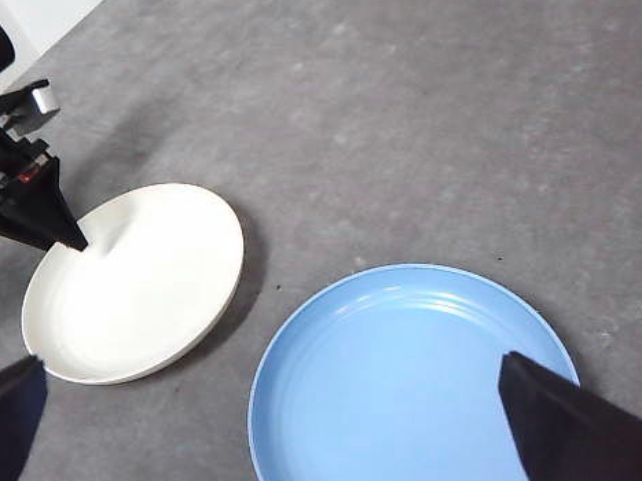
Before grasping the blue plate seen at (399, 406), what lateral and vertical alignment move is needed, in centimetres? Just the number. Count right and down as positive. (8.1, 18.0)
Should you shift left or right to be lined up with the white plate seen at (138, 282)? left
How far forward of the tool tip is the blue plate seen at (399, 406), along the tool axis, in centimetres? Just the number. 22.4
